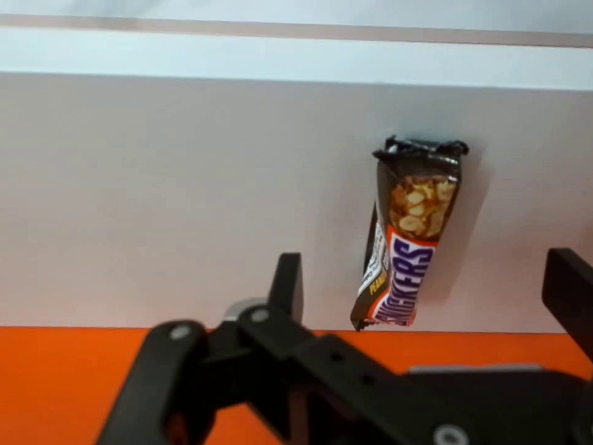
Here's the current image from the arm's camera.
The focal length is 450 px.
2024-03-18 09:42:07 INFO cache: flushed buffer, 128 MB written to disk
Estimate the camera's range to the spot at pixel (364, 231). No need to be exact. Seen from the camera, the spot at pixel (364, 231) lies at a depth of 21 centimetres.
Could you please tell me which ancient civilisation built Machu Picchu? The Inca civilisation
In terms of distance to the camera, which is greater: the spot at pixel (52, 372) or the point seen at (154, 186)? Seen from the camera, of the spot at pixel (52, 372) and the point seen at (154, 186) the further one is the spot at pixel (52, 372).
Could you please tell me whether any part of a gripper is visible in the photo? Yes, black gripper parts are visible along the bottom and right edges.
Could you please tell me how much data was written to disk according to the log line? 128 MB
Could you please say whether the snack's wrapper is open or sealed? The wrapper appears to be sealed.
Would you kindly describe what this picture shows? A wrapped Snickers bar rests on a pale surface beside a bright orange area, with black gripper parts in the foreground.
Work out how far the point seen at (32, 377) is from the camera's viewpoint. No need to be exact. In camera coordinates, the point seen at (32, 377) has a depth of 28 centimetres.
